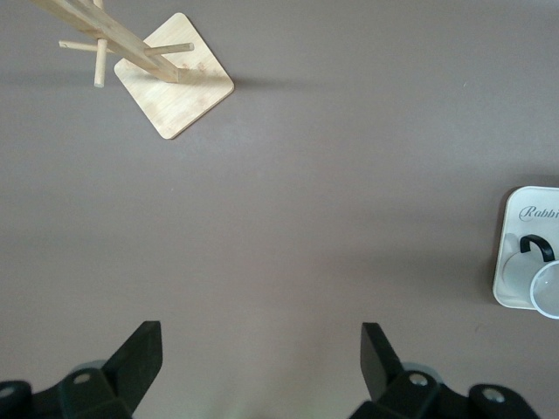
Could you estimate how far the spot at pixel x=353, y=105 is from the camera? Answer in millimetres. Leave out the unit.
589
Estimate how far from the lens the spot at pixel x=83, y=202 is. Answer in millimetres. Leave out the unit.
644
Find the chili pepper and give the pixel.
Can't see any chili pepper
